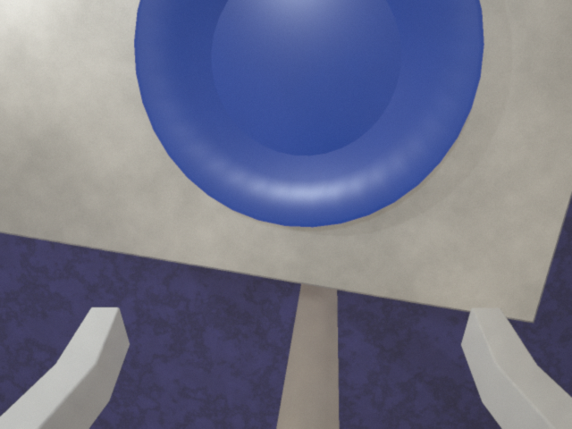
Depth reading at the spot at pixel (211, 370)? In mm, please. Leave out the unit.
1375
Please tell me the depth of the spot at pixel (433, 374) as seen from the camera. In mm, please. Leave out the unit.
1311
Tell me the distance from the viewpoint to the plate seen at (307, 98). In mm, please. Leave out the unit.
323
Camera-to-spot at pixel (539, 6) range? In mm, please. Leave out the unit.
300
I'm trying to tell which is farther from the camera, the spot at pixel (571, 298) or the spot at pixel (239, 113).
spot at pixel (571, 298)
For this image, determine the depth of the spot at pixel (432, 319). In mm, please. Leave out the unit.
1273
If I'm looking through this camera, how far away is the spot at pixel (246, 42)? In mm, please. Leave out the unit.
318
